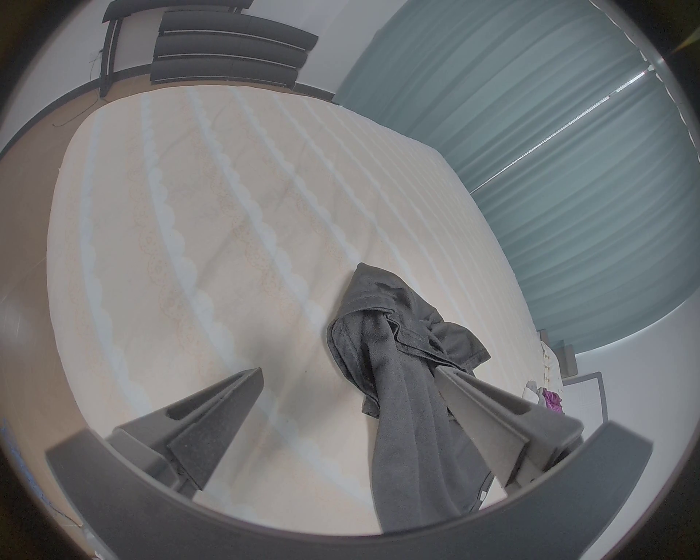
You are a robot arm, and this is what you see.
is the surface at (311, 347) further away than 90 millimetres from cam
Yes.
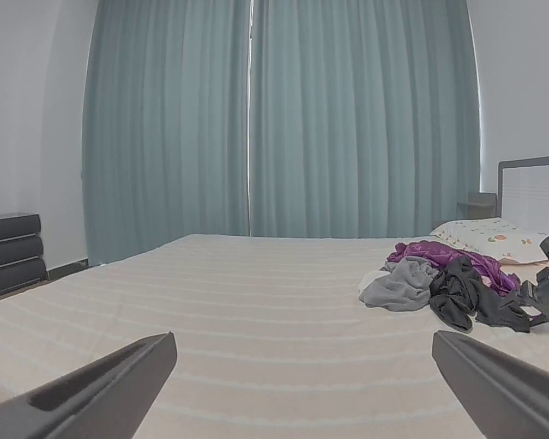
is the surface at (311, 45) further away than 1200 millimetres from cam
Yes.
